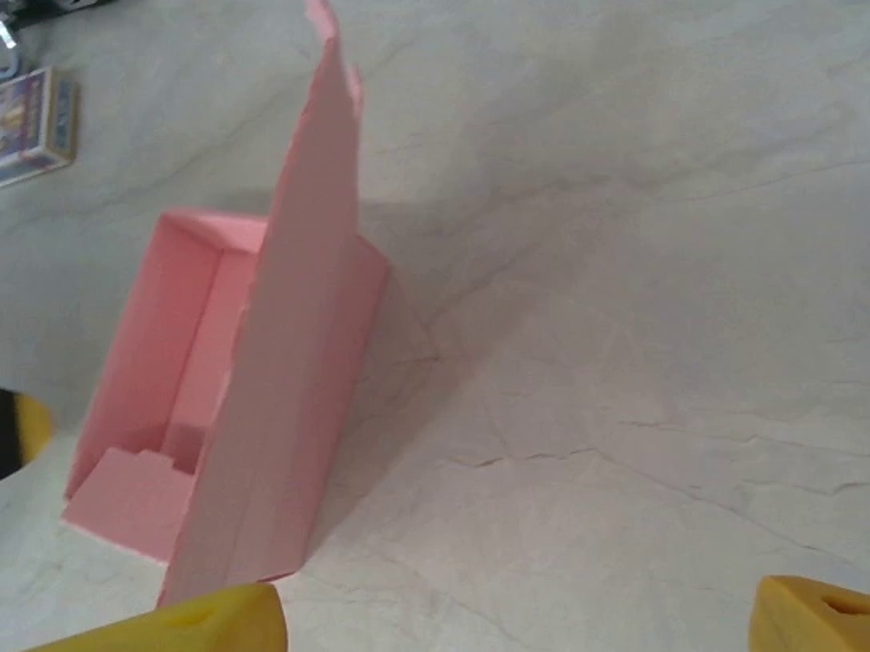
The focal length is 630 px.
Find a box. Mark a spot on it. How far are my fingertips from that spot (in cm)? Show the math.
Where the fingertips would meet: at (515, 615), depth ≈ 9.3 cm
Box: at (37, 100), depth ≈ 38.6 cm
Ahead = object depth - fingertip depth = 38.6 - 9.3 = 29.3 cm
Right of the fingertips ≈ -29.1 cm
Down from the fingertips ≈ -20.7 cm
Total distance = sqrt(ahead^2 + right^2 + down^2) = sqrt(29.3^2 + (-29.1)^2 + (-20.7)^2) = 46.2 cm
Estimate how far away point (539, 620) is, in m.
0.252
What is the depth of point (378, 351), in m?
0.298
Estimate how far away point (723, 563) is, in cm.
23.6
